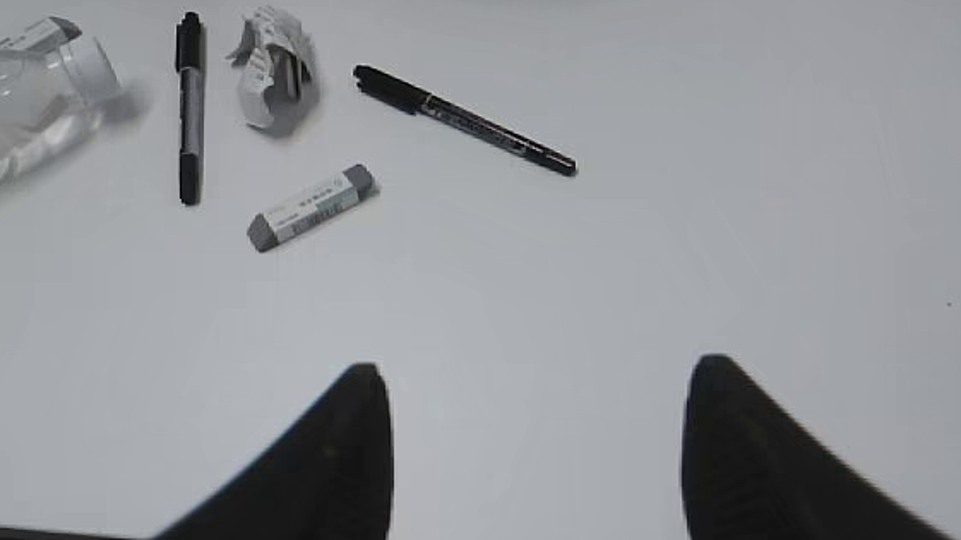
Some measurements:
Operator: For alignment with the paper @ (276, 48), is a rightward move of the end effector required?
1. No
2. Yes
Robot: 1
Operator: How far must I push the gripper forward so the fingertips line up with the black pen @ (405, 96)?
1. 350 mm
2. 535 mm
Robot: 1
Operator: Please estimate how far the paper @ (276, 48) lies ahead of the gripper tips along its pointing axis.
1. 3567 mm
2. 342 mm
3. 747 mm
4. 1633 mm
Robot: 2
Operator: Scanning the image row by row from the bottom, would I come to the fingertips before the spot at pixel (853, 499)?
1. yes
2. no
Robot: 2
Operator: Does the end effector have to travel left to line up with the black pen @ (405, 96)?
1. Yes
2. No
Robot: 1
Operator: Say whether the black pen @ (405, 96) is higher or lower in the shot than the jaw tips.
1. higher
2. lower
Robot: 1
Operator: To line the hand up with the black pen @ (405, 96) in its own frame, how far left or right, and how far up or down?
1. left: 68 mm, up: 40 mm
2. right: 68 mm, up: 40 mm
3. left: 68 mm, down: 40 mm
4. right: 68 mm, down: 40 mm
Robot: 3
